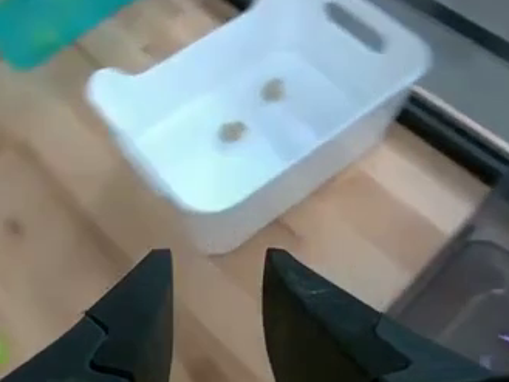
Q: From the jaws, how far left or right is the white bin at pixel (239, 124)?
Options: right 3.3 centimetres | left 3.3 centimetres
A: right 3.3 centimetres
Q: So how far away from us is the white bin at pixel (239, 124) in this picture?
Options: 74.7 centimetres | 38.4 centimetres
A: 38.4 centimetres
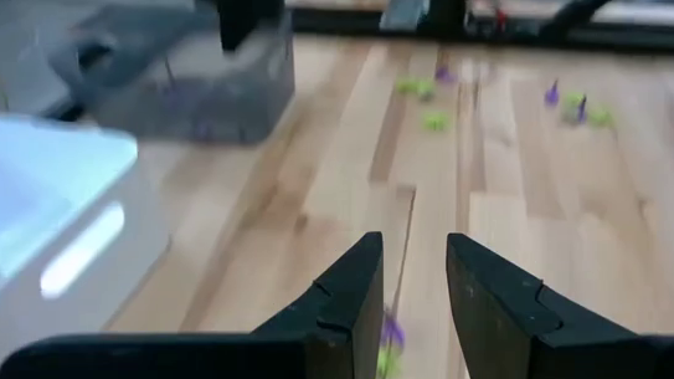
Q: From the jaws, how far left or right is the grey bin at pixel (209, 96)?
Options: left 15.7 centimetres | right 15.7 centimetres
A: left 15.7 centimetres
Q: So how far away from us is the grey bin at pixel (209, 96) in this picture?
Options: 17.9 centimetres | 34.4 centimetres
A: 34.4 centimetres
